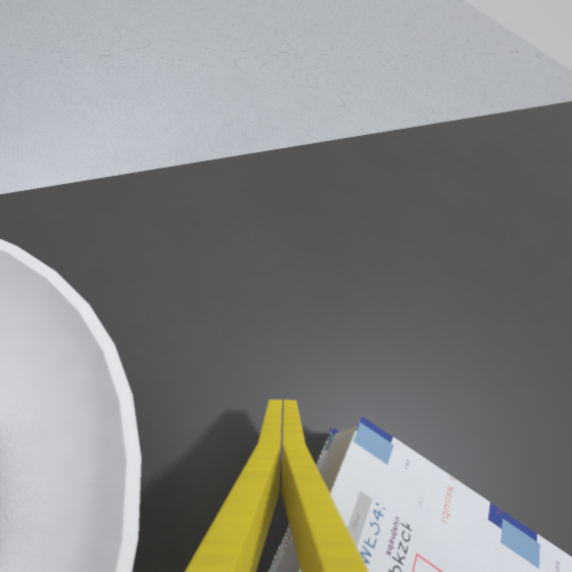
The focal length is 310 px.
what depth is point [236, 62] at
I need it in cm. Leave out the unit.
159.8
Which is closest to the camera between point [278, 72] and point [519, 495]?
point [519, 495]
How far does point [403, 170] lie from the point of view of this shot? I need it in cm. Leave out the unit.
25.6
